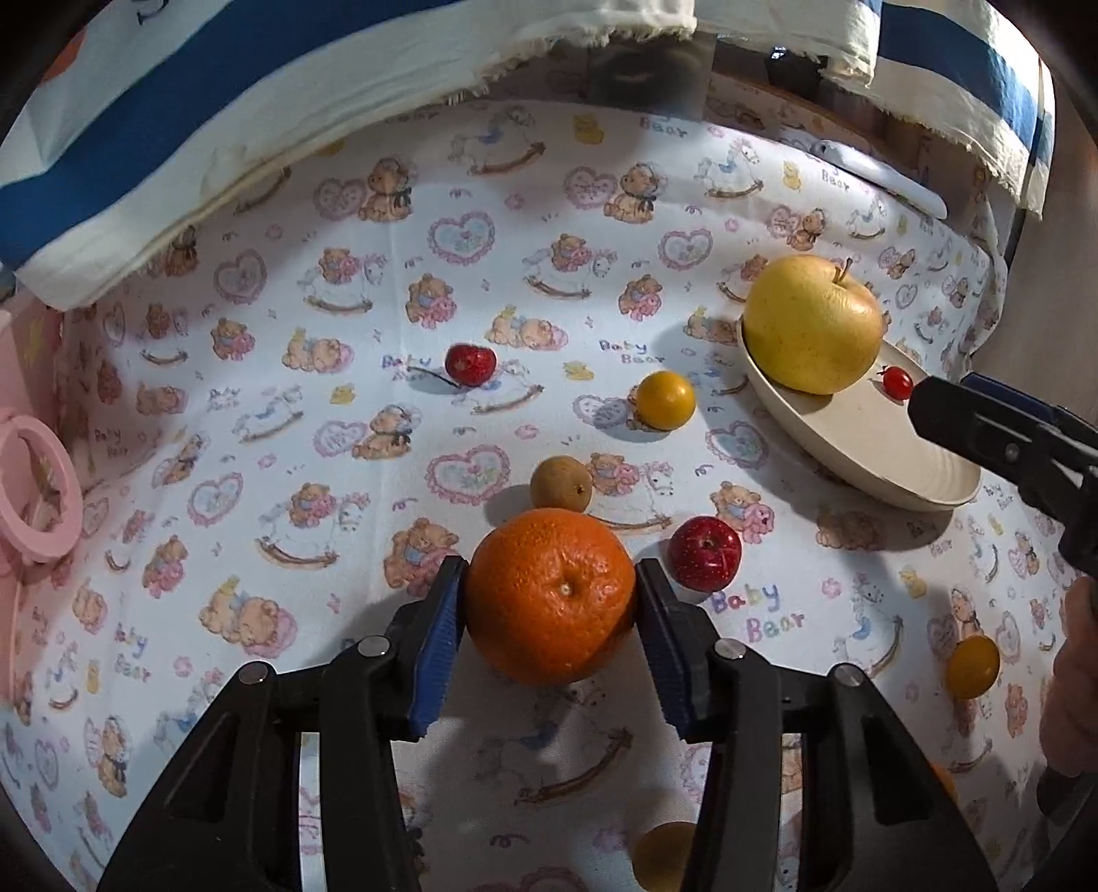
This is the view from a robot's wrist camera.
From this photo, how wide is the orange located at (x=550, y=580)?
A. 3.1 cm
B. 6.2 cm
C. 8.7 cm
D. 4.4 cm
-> D
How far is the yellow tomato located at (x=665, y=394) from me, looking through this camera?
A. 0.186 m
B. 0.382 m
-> A
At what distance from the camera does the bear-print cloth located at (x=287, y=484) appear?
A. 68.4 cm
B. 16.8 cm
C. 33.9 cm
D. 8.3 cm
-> B
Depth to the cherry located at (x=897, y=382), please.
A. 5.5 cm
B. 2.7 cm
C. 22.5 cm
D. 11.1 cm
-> C
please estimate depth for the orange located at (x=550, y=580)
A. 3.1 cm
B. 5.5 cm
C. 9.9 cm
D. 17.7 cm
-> C
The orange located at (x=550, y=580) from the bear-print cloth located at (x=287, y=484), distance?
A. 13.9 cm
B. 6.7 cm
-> A
